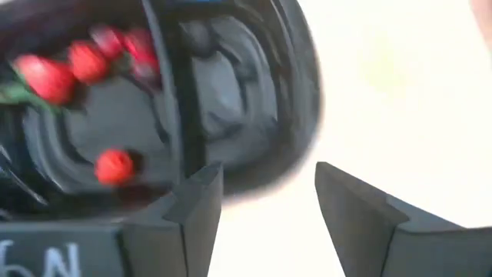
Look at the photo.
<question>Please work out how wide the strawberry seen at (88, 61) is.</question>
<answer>Close to 2.5 cm.</answer>
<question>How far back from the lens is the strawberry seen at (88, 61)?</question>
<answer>18.2 cm from the camera.</answer>
